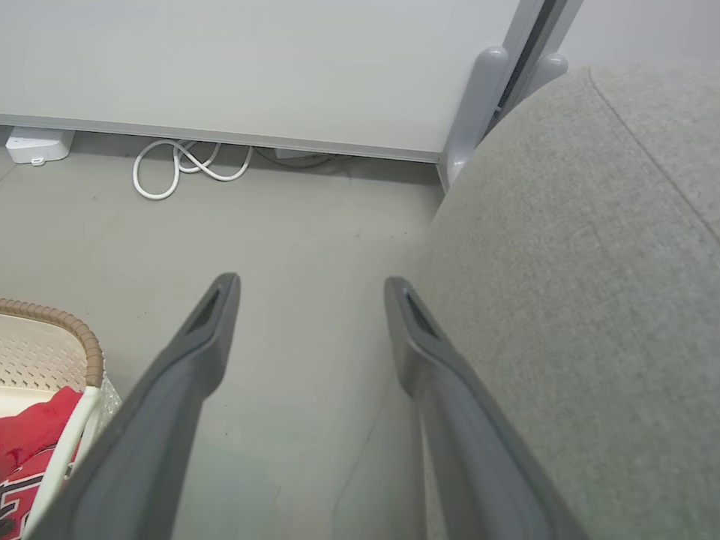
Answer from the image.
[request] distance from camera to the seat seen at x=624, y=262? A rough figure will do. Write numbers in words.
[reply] One hundred forty-nine millimetres.
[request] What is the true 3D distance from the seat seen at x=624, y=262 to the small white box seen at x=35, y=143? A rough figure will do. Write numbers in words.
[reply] Seven hundred ninety-two millimetres.
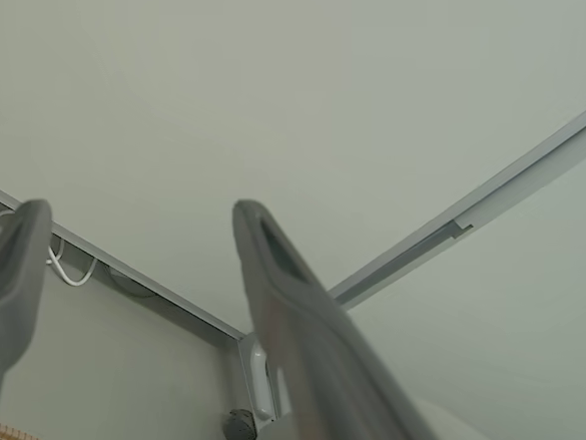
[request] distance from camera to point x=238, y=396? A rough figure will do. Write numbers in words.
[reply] Nine hundred sixty-six millimetres.
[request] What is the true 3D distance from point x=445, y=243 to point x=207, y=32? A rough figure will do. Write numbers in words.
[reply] Five hundred thirty-nine millimetres.
